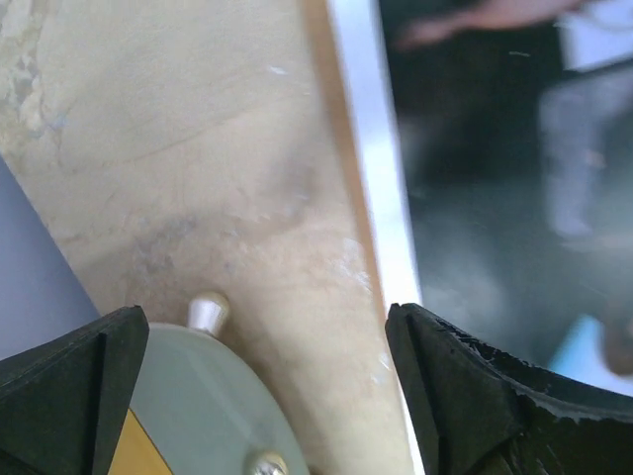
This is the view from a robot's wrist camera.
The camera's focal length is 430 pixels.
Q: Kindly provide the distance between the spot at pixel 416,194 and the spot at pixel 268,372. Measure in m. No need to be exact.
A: Around 0.15 m.
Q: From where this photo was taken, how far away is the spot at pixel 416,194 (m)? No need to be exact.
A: Around 0.20 m.
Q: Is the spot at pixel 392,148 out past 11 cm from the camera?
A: yes
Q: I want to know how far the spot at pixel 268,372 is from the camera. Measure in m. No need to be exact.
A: 0.27 m, roughly.
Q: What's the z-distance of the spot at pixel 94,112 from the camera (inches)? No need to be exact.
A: Its depth is about 9 in.
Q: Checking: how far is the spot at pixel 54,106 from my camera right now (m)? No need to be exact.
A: About 0.25 m from the camera.
